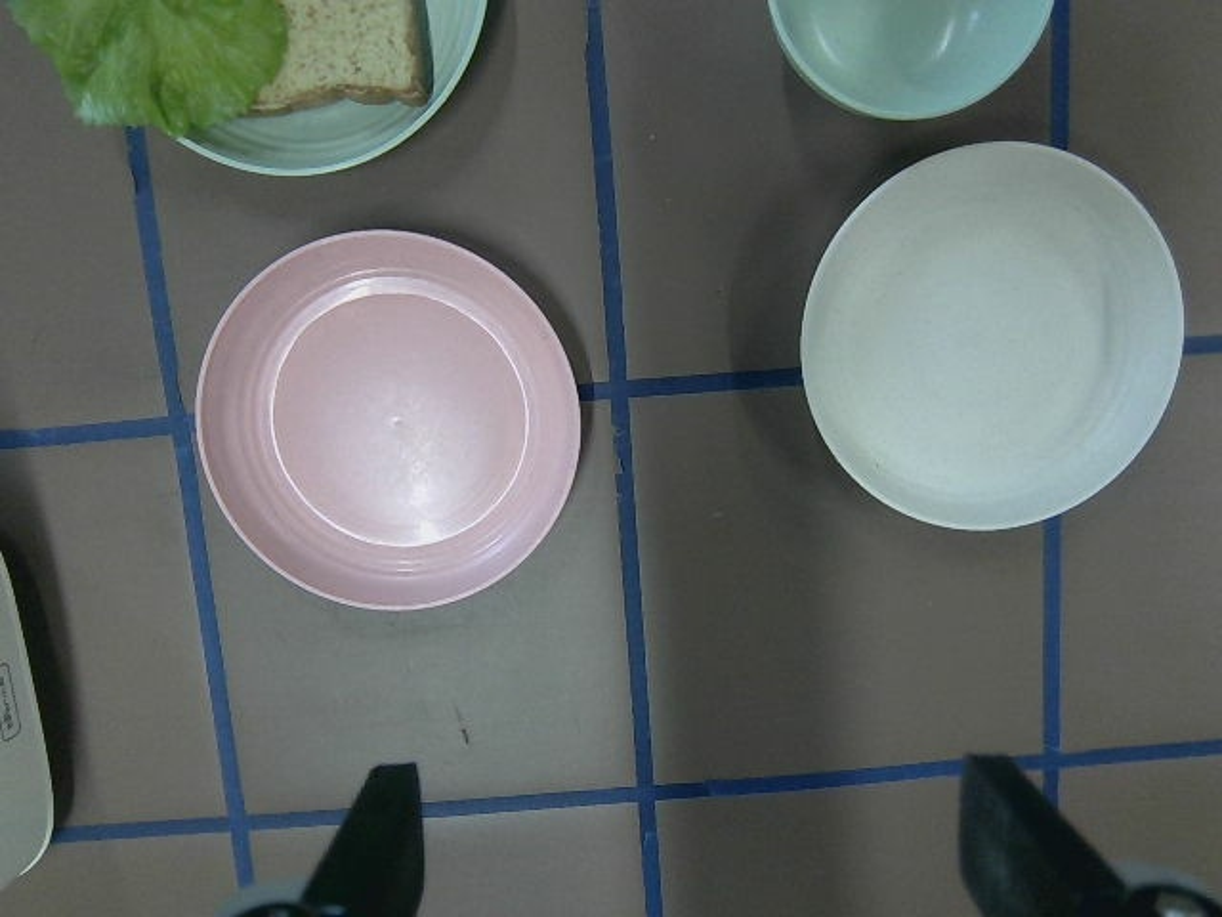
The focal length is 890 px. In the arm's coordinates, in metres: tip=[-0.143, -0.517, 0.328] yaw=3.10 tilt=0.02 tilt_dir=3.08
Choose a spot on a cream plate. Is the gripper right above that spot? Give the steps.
Cream plate: pixel (993, 333)
Spot straight below the gripper: (629, 495)
Gap right in the picture ≈ 0.200 m
Gap up in the picture ≈ 0.087 m
Picture right, in the arm's axes = (cos(yaw), sin(yaw)) = (cos(3.10), sin(3.10)) = (-0.999, 0.042)
Picture up, in the arm's axes = (-sin(yaw), cos(yaw)) = (-0.042, -0.999)
Move = gap right × picture right + gap up × picture up = 0.200 × (-0.999, 0.042) + 0.087 × (-0.042, -0.999) = (-0.203, -0.079) m
New position = tip + move = (-0.143, -0.517) + (-0.203, -0.079) = (-0.346, -0.596) m
Distance to move = √((-0.203)² + (-0.079)²) = 0.218 m
Lined up (within 0.02 m)? 0.218 ≥ 0.02, so no
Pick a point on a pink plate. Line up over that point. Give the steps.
Pink plate: pixel (388, 415)
Spot straight below the gripper: (629, 495)
Gap right in the picture ≈ -0.133 m
Gap up in the picture ≈ 0.048 m
Picture right, in the arm's axes = (cos(yaw), sin(yaw)) = (cos(3.10), sin(3.10)) = (-0.999, 0.042)
Picture up, in the arm's axes = (-sin(yaw), cos(yaw)) = (-0.042, -0.999)
Move = gap right × picture right + gap up × picture up = -0.133 × (-0.999, 0.042) + 0.048 × (-0.042, -0.999) = (0.131, -0.054) m
New position = tip + move = (-0.143, -0.517) + (0.131, -0.054) = (-0.012, -0.571) m
Distance to move = √(0.131² + (-0.054)²) = 0.142 m
Lined up before moving (within 0.02 m)? 0.142 ≥ 0.02, so no
